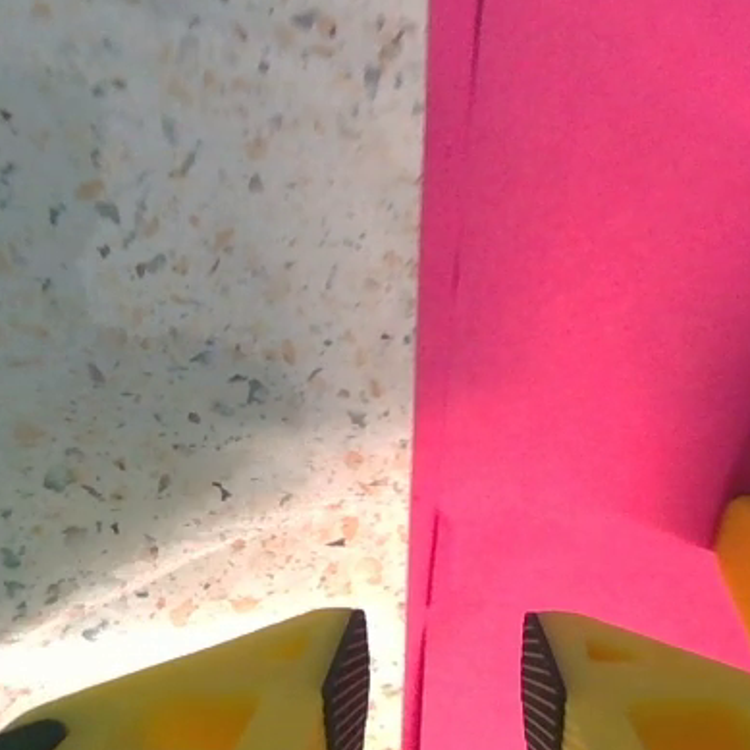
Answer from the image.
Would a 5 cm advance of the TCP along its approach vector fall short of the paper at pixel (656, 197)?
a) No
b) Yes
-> b) Yes
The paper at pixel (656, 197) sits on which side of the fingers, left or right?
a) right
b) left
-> a) right
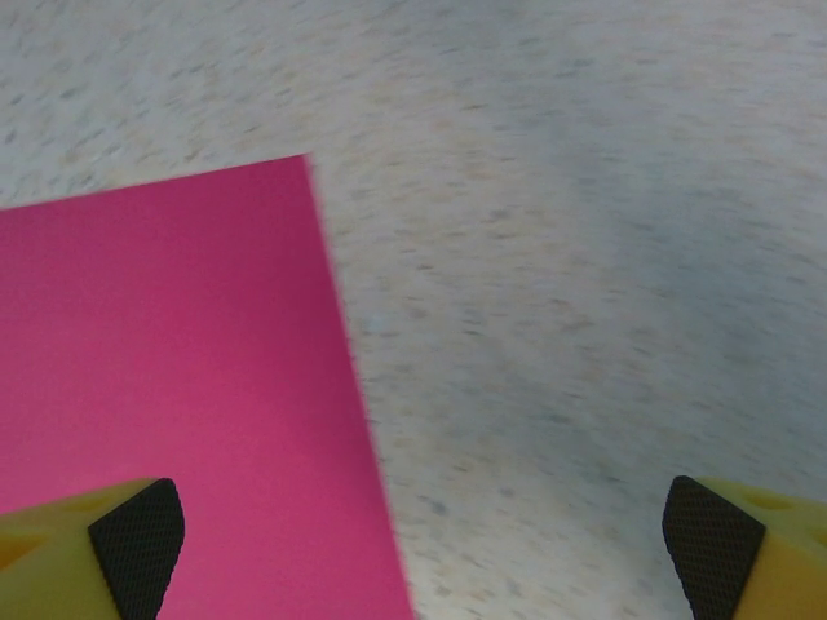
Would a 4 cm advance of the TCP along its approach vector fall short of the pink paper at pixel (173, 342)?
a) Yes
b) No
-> a) Yes
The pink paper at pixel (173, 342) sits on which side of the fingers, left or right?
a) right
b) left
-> b) left
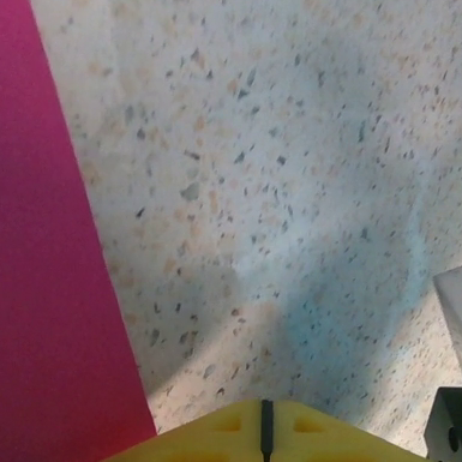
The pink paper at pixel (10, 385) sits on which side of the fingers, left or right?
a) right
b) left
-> b) left
